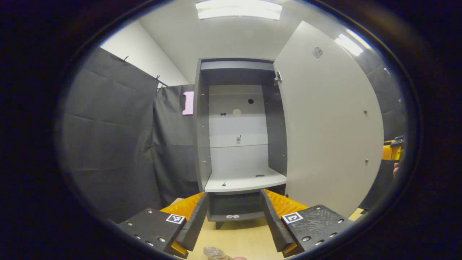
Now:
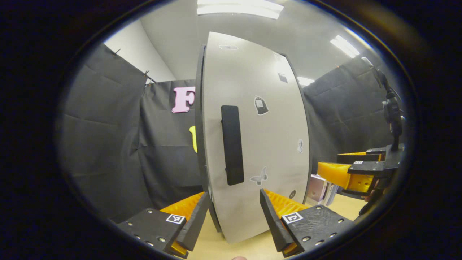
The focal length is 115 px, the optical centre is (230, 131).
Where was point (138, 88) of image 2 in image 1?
[151, 92]
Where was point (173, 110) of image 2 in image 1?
[183, 113]
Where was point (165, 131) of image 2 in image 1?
[176, 131]
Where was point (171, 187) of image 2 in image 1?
[178, 182]
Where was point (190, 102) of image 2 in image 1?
hidden
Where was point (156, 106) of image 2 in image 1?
[167, 109]
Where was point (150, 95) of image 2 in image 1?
[162, 99]
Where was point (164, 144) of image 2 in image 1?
[174, 143]
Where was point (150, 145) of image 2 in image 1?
[162, 144]
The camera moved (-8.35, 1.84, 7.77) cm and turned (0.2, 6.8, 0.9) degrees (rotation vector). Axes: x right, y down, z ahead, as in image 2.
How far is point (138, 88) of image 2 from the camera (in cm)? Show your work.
Same point in image 1: (151, 92)
Lens distortion: too large to triangulate
Estimated depth ≈ 75.8 cm
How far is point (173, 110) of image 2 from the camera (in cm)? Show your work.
Same point in image 1: (183, 113)
Lens distortion: too large to triangulate
Estimated depth ≈ 94.8 cm
